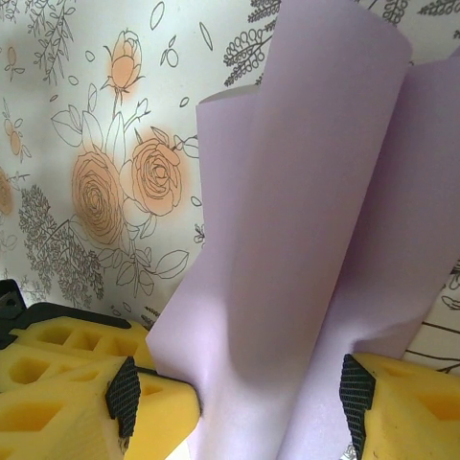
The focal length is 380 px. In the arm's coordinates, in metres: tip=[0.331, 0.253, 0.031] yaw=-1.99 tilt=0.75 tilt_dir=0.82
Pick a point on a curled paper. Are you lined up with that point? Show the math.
Curled paper: pixel (329, 220)
Where the gripper would land if lowered straight down: (254, 363)
Gap right in the image ≈ 0.019 m
Gap up in the image ≈ 0.039 m
Image right, in the arm's axes = (cos(yaw), sin(yaw)) = (cos(-1.99), sin(-1.99)) = (-0.407, -0.913)
Image up, in the arm's axes = (-sin(yaw), cos(yaw)) = (0.913, -0.407)
Move = gap right × image right + gap up × image up = 0.019 × (-0.407, -0.913) + 0.039 × (0.913, -0.407) = (0.028, -0.033) m
Goal = tip + move = (0.331, 0.253) + (0.028, -0.033) = (0.359, 0.220) m
Length of the move = √(0.028² + (-0.033)²) = 0.043 m
Lined up (within 0.02 m)? 0.043 ≥ 0.02, so no
